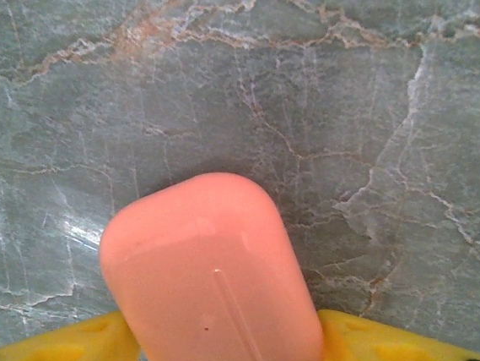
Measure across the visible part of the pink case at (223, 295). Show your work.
Actual size ≈ 4.2 cm
Edges: (134, 332), (298, 266)
Size in pixels = √((298 - 134)² + (332 - 266)²) = 177 px
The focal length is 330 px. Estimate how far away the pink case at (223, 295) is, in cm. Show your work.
Distance = focal length · actual size / size in pixels = 330 · 4.2 / 177 = 7.8 cm
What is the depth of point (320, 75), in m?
0.073
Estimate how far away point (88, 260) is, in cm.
9.6
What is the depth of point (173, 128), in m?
0.081
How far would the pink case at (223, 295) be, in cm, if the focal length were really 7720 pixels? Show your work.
Distance = focal length · actual size / size in pixels = 7720 · 4.2 / 177 = 183.2 cm
